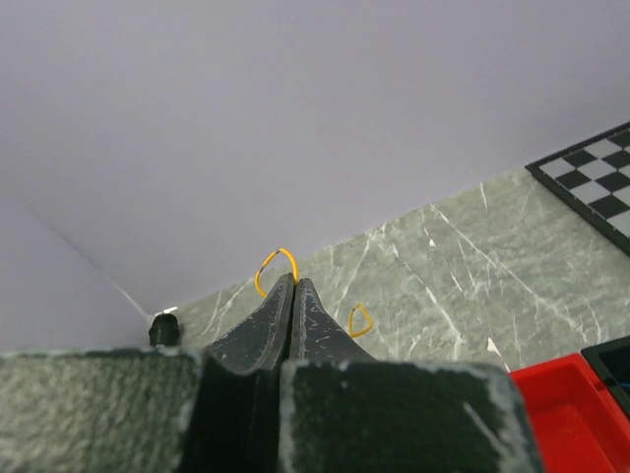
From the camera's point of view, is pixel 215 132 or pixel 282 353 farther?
pixel 215 132

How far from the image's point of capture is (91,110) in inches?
20.29

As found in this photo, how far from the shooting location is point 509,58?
541 mm

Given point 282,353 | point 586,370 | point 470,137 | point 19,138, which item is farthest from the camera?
point 470,137

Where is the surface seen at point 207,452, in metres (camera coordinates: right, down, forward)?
(-0.011, 0.022, 0.039)

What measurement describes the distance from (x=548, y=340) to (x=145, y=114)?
0.589 metres

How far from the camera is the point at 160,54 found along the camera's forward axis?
48.4 cm

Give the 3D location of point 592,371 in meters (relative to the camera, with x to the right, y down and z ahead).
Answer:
(0.247, 0.118, 0.338)

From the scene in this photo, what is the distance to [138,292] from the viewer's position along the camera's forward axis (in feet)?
2.398

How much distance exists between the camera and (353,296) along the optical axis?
602 mm

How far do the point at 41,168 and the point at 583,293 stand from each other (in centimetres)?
75.3

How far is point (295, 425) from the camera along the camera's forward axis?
1.21 inches

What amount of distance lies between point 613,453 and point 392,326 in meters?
0.262

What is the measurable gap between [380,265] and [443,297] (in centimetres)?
11.8

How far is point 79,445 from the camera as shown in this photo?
0.029 metres

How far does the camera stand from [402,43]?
20.17 inches

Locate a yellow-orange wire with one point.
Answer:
[278, 258]

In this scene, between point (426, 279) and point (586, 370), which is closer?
point (586, 370)
